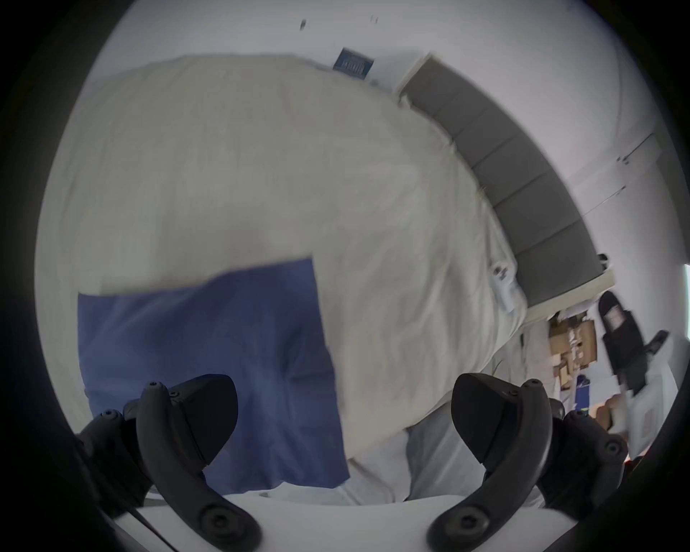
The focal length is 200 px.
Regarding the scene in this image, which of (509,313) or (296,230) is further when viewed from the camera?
(509,313)

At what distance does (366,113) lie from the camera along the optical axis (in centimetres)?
48.9

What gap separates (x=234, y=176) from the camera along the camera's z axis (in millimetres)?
218

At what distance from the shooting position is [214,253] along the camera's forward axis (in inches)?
7.14

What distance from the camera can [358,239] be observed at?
0.280m

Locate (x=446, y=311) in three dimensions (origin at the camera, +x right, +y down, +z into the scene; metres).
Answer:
(0.173, 0.059, 0.320)

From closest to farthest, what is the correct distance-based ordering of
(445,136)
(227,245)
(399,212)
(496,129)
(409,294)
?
(227,245) → (409,294) → (399,212) → (496,129) → (445,136)

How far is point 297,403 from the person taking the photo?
18.0 cm

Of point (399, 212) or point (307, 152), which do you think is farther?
point (399, 212)

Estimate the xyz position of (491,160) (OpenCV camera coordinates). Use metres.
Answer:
(0.475, -0.380, 0.477)

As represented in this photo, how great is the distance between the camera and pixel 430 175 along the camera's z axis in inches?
18.93

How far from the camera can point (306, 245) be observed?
239 millimetres

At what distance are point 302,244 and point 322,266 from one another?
0.117 ft

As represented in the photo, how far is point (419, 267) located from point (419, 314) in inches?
3.11

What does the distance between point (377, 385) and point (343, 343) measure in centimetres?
7.0

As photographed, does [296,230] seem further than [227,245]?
Yes

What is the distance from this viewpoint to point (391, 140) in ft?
1.524

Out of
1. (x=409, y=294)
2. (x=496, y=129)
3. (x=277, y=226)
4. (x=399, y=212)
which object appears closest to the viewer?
(x=277, y=226)

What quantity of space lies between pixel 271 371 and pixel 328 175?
283mm

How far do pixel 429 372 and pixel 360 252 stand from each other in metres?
0.205

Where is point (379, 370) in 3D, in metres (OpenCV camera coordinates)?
(0.042, 0.116, 0.232)

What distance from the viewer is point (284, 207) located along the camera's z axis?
240 mm

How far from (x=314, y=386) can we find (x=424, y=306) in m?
0.202
